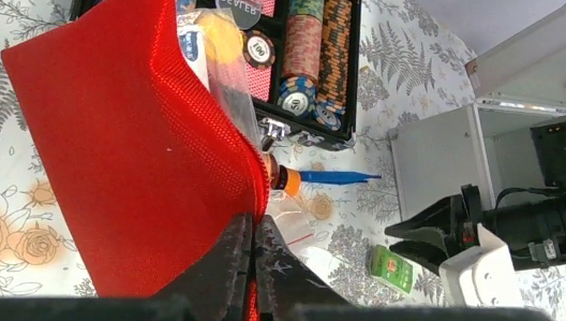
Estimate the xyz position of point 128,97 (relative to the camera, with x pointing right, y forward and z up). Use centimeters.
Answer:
(-5.5, 16.2, 2.3)

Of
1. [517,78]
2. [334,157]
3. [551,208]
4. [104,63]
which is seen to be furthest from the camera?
[334,157]

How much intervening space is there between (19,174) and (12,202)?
21 millimetres

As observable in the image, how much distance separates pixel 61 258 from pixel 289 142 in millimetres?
251

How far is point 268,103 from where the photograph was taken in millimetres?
435

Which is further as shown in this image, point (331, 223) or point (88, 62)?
point (331, 223)

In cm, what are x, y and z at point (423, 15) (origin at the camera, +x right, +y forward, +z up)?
(20.8, 69.5, 21.4)

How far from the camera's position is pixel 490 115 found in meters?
0.569

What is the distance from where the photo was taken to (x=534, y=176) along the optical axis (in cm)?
69.2

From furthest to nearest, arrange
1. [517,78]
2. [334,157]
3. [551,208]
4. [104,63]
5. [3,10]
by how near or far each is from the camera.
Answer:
1. [334,157]
2. [517,78]
3. [551,208]
4. [3,10]
5. [104,63]

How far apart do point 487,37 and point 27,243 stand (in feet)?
2.349

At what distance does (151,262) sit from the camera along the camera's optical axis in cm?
17.1

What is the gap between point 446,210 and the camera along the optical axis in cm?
45.4

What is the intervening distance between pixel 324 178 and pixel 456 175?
5.74 inches

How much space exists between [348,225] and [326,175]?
0.206 ft

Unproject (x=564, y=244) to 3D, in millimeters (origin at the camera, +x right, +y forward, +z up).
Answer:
(227, 382, -68)

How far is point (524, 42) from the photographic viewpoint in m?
0.460

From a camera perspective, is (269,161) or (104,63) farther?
(269,161)

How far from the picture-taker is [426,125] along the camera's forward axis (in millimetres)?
546

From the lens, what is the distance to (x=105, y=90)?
16.8cm

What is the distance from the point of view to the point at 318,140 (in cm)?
46.7

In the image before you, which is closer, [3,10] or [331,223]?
[3,10]
